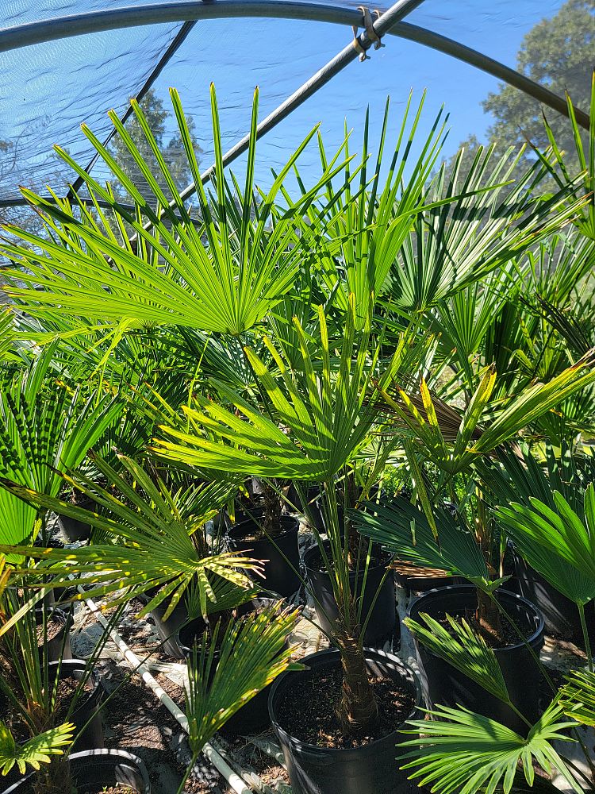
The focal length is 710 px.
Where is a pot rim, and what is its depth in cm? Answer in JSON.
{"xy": [346, 749], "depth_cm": 122.9}
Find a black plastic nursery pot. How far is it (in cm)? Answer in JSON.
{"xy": [508, 657], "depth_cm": 140.9}
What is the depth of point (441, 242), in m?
1.360
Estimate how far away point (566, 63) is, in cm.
208.2
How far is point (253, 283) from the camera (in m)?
1.152
